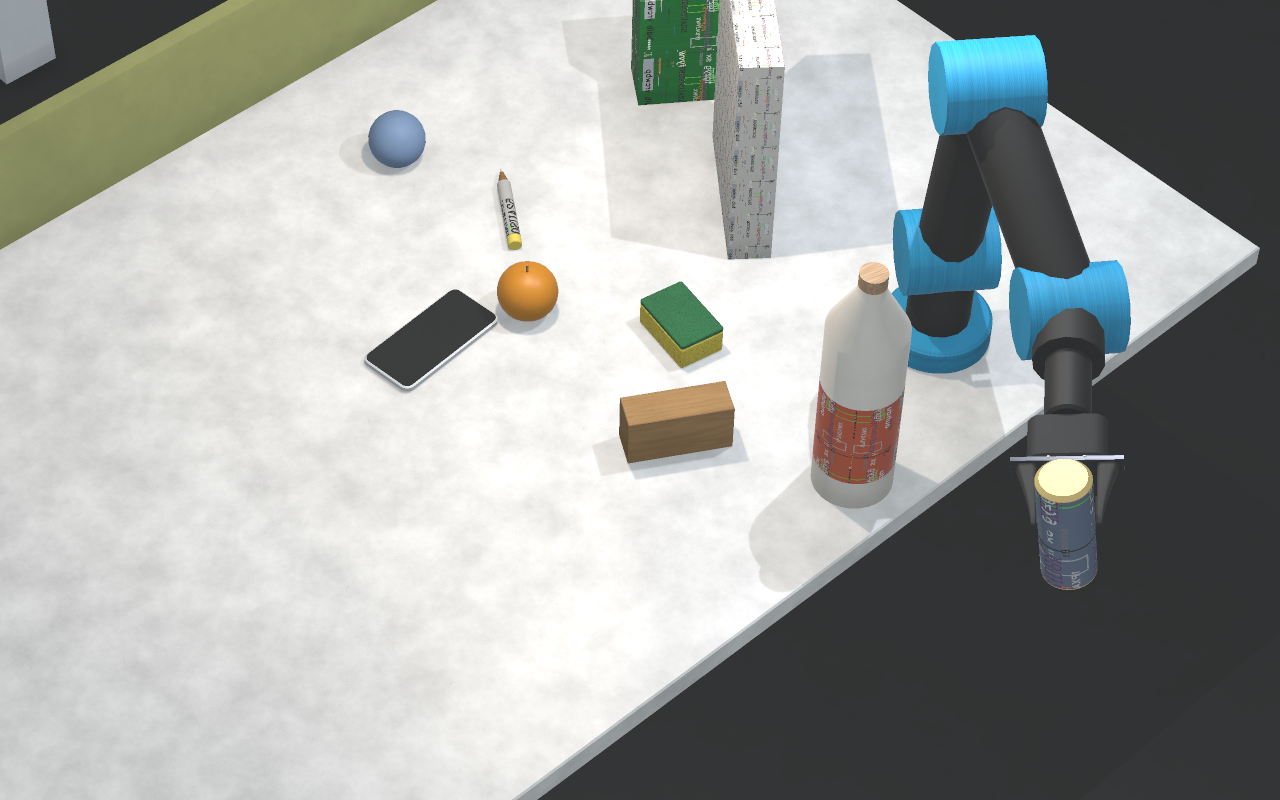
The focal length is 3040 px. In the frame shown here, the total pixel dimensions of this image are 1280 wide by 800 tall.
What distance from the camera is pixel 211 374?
10.887 ft

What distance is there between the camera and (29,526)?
3.171 metres

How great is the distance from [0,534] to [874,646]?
125.6 cm

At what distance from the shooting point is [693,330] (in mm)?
3326

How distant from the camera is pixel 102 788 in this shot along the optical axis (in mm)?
2954

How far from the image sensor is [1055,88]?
4665 millimetres

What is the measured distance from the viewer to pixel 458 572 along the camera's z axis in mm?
3141

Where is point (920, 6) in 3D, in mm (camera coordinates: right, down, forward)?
(441, -619, 4787)

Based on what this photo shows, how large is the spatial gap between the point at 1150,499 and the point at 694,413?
1.113 m

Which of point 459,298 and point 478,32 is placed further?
point 478,32

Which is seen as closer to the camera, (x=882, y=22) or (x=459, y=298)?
(x=459, y=298)

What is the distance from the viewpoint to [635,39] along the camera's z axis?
3.587 meters

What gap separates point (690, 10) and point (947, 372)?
1.761 feet

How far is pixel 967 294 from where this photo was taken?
3.294 m

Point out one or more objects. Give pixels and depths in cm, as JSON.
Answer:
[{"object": "box", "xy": [748, 123], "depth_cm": 329.5}, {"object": "bottle", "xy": [861, 393], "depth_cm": 307.4}]

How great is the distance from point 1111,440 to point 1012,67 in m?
1.306

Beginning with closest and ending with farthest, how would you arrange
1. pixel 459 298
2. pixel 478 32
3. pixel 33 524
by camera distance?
1. pixel 33 524
2. pixel 459 298
3. pixel 478 32

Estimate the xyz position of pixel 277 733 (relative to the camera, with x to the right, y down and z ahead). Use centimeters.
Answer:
(-35.8, 32.9, 300.2)
